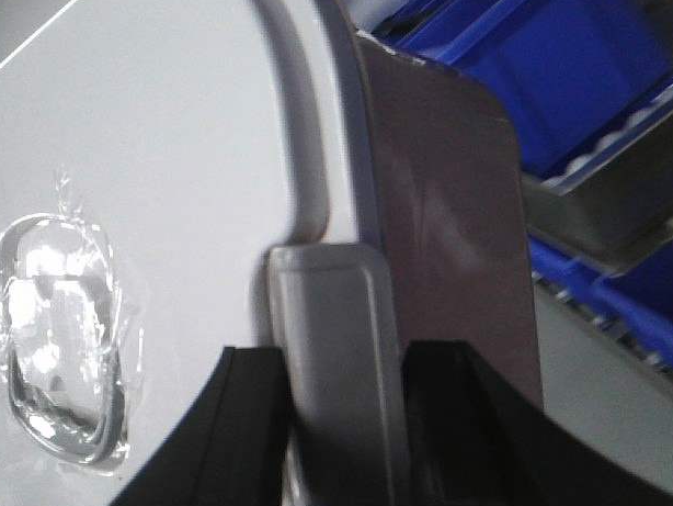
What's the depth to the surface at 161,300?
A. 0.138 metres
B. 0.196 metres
A.
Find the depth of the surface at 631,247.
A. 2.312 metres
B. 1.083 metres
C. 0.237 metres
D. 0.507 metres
D.
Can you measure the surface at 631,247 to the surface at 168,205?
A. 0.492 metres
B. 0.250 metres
A.
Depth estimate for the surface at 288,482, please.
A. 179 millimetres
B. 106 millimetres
B.
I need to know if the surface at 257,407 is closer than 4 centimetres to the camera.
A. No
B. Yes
A.
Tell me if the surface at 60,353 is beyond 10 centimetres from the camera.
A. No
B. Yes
B.
